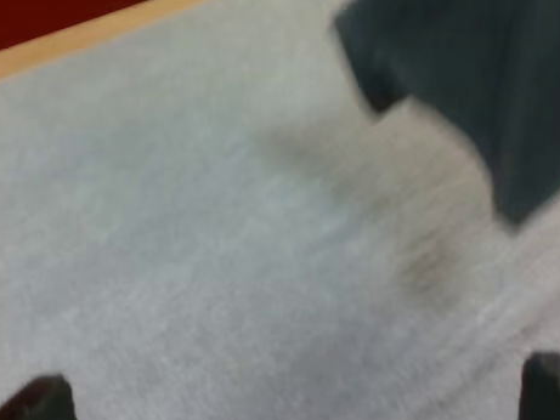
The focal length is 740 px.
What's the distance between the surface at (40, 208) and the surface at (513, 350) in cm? 28.2cm.
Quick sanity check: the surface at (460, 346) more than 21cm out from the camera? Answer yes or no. Yes.
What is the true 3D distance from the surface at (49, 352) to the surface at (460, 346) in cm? 21.6cm.
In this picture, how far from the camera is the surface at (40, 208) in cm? 44.4cm.
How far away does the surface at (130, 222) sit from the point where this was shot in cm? 44.3cm.
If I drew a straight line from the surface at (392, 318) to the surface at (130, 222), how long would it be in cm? 16.4cm.
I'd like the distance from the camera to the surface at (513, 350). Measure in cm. 40.1cm.
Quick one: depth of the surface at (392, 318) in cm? 40.6cm.
